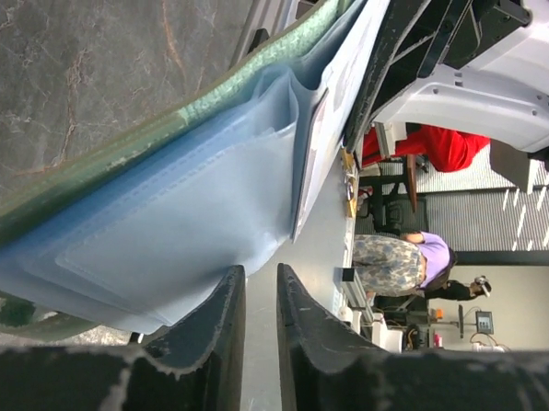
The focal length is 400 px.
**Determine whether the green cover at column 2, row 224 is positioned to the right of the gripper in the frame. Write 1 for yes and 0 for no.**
0

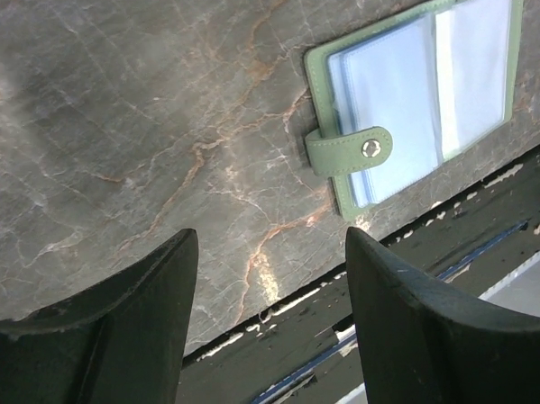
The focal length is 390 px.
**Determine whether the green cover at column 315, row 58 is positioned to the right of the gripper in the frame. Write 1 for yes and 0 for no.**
1

